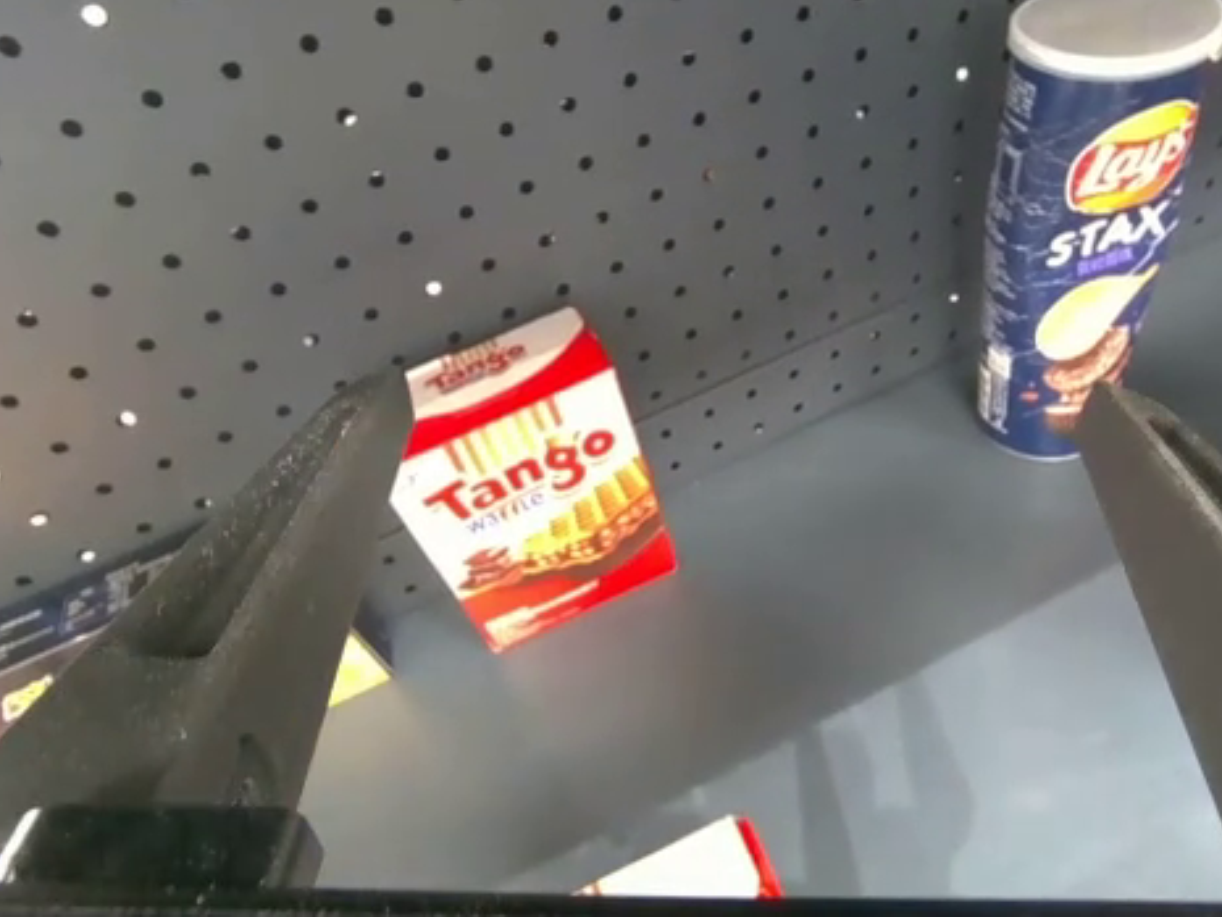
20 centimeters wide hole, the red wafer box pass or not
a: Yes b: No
a

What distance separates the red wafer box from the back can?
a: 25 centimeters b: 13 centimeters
a

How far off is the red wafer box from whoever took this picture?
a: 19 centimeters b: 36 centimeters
b

